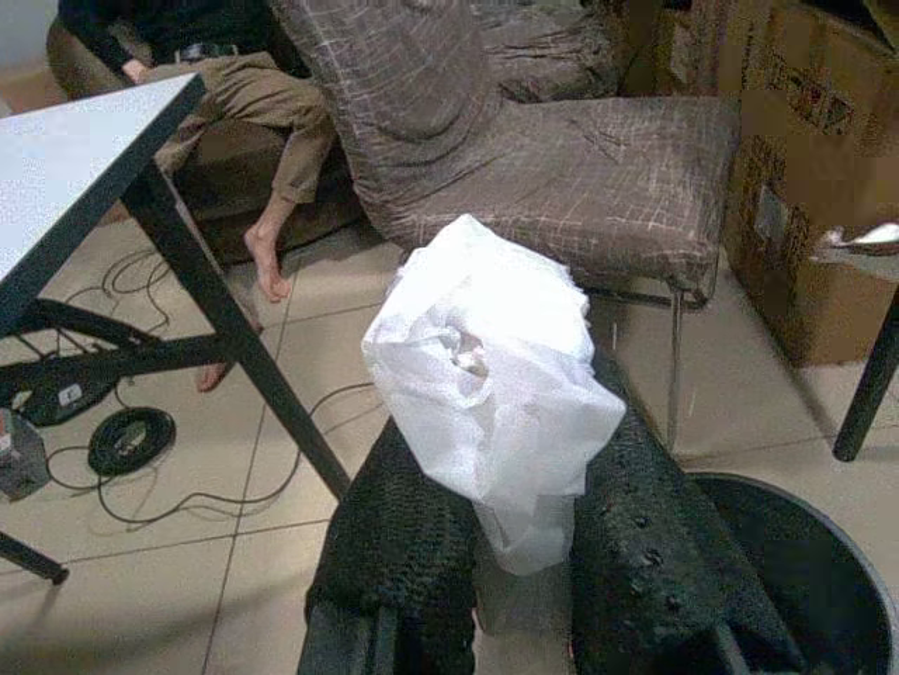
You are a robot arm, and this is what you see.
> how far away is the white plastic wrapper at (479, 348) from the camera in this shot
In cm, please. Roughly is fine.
~7 centimeters.
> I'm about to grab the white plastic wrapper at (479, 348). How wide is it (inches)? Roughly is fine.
~1 inch.
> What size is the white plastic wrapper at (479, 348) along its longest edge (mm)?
~38 millimeters.
